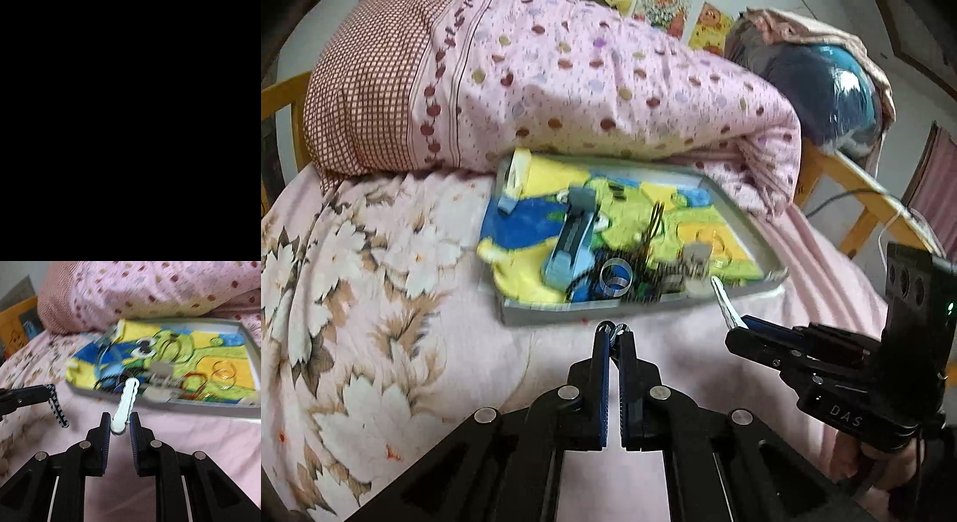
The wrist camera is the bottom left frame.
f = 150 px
Query: The cartoon towel at (228, 357) — depth, in centimetres?
Result: Approximately 21.9 centimetres.
Query: depth of the white hair clip at (125, 404)
Measure in centimetres.
Result: Approximately 13.1 centimetres.
Query: How wide must the gripper open to fit around the white hair clip at (125, 404), in centimetres?
Result: Approximately 1.3 centimetres.
Query: The black-and-white patterned strip at (57, 404) is how far from the bed sheet at (192, 449), in centimetres?
Result: Approximately 16.4 centimetres.
